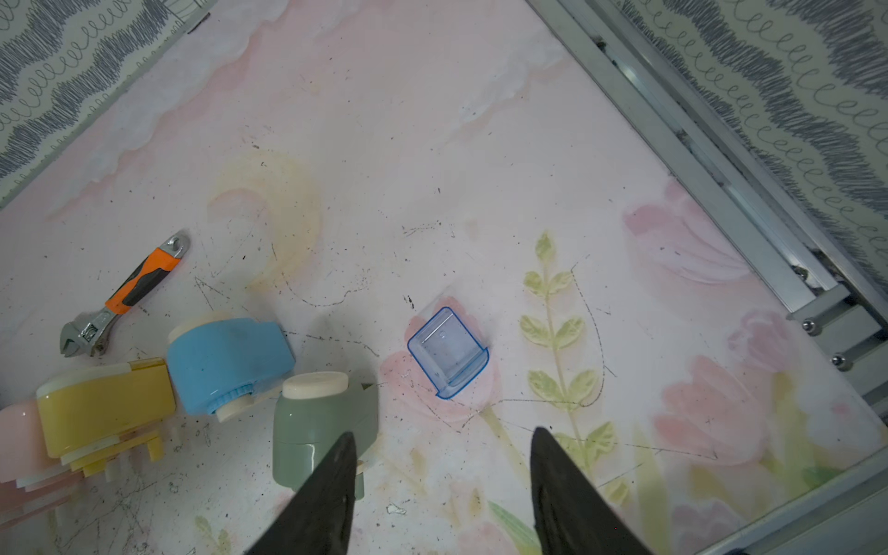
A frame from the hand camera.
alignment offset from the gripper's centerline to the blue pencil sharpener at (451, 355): 1 centimeter right, then 10 centimeters down
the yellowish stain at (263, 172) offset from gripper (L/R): 20 centimeters left
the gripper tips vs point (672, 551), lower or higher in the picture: higher
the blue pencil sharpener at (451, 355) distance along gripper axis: 16 centimeters
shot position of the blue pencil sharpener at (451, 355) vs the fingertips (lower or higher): higher
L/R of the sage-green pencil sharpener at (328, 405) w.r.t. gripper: left
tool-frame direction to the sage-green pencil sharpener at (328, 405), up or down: down
